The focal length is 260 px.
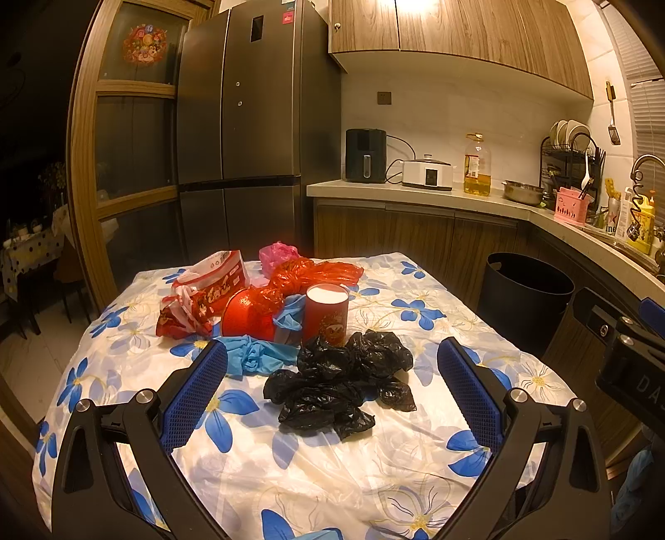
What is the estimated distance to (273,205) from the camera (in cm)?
102.0

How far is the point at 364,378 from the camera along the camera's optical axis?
26.6 centimetres

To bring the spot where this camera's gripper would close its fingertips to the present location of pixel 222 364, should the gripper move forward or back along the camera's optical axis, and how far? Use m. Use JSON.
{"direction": "back", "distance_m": 0.030}

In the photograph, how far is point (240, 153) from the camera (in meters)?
0.969

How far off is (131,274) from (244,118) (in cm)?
94.3

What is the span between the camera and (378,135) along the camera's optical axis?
121.8cm

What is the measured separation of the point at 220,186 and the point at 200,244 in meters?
0.341

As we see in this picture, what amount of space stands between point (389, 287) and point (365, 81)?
4.656ft

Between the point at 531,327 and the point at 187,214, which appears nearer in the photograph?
the point at 531,327

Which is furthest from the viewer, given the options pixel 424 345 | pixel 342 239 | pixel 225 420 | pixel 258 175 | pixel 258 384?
pixel 342 239

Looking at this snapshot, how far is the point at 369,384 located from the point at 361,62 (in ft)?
5.038

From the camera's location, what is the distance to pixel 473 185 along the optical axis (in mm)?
1143

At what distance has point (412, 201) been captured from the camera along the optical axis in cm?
96.7

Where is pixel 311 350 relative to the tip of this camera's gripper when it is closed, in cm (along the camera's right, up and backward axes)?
(-1.9, -4.3, -11.2)

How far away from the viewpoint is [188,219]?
1194 mm

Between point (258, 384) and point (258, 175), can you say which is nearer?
point (258, 384)

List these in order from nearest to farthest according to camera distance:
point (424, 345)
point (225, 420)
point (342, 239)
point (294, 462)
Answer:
point (294, 462)
point (225, 420)
point (424, 345)
point (342, 239)

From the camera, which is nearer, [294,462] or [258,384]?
[294,462]

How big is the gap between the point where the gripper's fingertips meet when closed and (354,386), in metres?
0.143

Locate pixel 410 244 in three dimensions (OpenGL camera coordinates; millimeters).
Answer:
(339, 114, -1048)

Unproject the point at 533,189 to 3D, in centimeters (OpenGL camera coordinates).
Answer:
(108.4, 44.3, -100.5)

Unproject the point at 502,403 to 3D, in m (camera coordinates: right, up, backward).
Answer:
(0.056, -0.043, -0.061)

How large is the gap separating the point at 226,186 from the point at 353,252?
25.61 inches

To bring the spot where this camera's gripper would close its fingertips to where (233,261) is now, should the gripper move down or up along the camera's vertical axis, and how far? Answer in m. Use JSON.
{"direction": "up", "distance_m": 0.053}

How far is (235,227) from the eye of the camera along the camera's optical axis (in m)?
1.114

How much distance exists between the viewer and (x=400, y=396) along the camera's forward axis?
0.854 ft

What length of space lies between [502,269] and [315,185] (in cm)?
79.9
